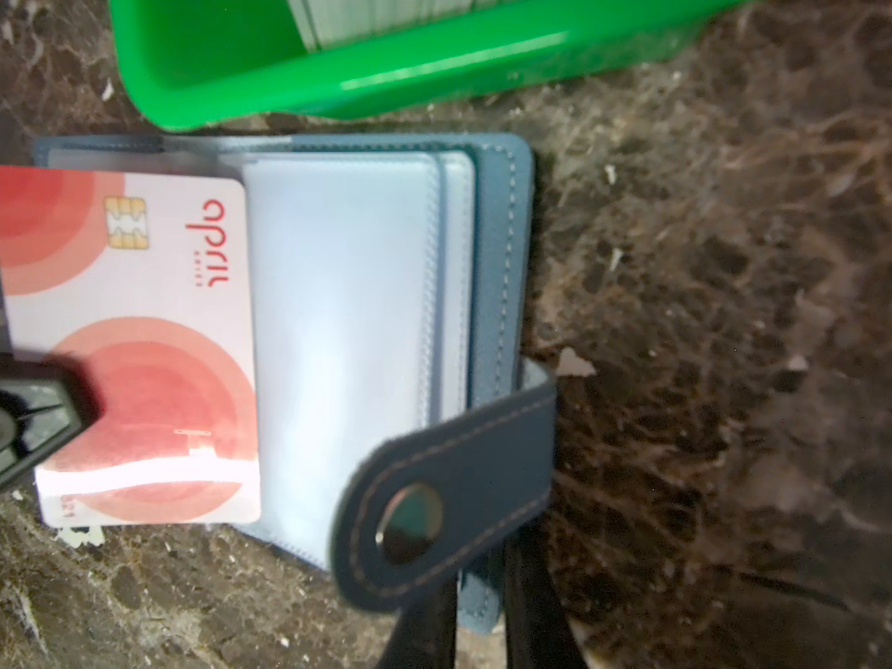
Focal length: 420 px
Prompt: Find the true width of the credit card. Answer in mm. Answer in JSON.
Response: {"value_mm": 54}

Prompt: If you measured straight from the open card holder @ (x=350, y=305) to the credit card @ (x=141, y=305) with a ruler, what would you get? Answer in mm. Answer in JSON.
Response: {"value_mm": 52}

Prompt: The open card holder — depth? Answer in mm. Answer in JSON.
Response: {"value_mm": 95}

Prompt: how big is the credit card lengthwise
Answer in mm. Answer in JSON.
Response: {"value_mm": 84}

